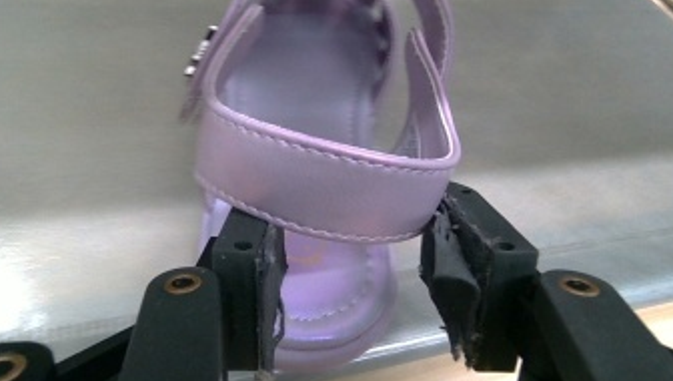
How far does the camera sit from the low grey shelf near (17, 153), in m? 0.139
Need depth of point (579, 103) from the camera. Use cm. 21.6
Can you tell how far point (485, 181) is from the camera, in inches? 6.8
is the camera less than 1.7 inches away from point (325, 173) no
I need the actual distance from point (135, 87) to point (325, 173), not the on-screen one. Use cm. 12.0
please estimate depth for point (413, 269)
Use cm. 13.2
